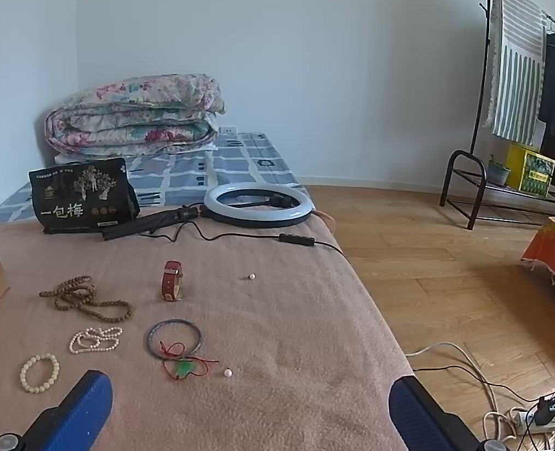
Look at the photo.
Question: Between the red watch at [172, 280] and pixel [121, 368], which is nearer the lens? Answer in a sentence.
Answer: Of the red watch at [172, 280] and pixel [121, 368], the one nearer the lens is pixel [121, 368].

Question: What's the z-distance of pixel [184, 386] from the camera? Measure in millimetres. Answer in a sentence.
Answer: The range from the camera to pixel [184, 386] is 332 mm.

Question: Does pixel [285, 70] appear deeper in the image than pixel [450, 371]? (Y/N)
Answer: Y.

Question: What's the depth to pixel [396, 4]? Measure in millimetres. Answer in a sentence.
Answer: The camera is separated from pixel [396, 4] by 1571 mm.

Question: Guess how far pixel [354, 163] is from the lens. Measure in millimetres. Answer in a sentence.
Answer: From where the picture was taken, pixel [354, 163] is about 1980 mm away.

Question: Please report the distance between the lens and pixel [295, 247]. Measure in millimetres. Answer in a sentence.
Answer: Pixel [295, 247] lies at roughly 633 mm from the camera.

